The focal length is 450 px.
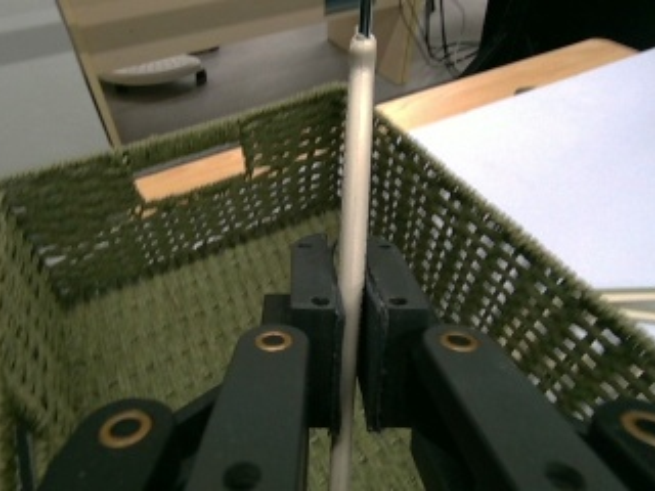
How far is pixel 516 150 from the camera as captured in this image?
500mm

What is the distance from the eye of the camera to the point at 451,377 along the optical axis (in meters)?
0.063

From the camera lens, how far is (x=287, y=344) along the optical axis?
6.9cm

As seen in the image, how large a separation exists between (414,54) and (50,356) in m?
1.903

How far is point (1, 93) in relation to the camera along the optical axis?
109.3 cm

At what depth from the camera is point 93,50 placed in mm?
1196

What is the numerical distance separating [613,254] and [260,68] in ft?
6.013

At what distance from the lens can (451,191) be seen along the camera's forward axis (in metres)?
0.270

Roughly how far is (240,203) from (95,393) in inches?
6.91

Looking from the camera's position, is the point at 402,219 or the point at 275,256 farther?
the point at 275,256

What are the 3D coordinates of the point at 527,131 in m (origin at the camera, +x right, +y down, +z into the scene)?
(0.228, -0.130, 0.525)

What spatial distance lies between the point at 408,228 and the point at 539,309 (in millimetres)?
115

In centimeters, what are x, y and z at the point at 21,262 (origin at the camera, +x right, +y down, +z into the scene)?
(-18.8, 1.1, 25.9)

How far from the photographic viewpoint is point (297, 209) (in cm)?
40.0

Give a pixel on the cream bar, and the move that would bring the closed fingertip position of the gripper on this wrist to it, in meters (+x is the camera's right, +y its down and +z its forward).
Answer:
(359, 154), offset (0.005, -0.025, -0.028)

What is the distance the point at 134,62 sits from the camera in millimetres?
1277

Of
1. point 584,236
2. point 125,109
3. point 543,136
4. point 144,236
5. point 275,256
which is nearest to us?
point 144,236

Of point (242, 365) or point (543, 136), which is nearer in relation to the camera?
point (242, 365)
